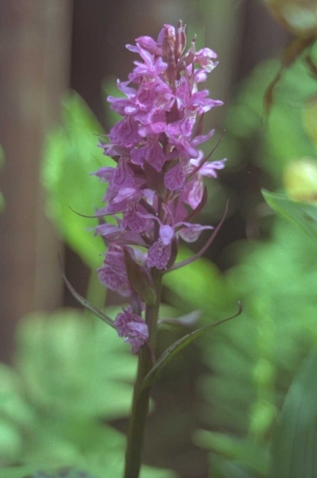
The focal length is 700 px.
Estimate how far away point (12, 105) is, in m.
0.33
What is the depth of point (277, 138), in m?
0.38
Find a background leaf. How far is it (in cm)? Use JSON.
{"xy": [74, 177], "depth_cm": 32.9}
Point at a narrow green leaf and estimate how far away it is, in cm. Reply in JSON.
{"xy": [178, 348], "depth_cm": 21.7}
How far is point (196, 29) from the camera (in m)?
0.33
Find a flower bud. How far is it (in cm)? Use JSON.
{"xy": [180, 40], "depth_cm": 21.8}
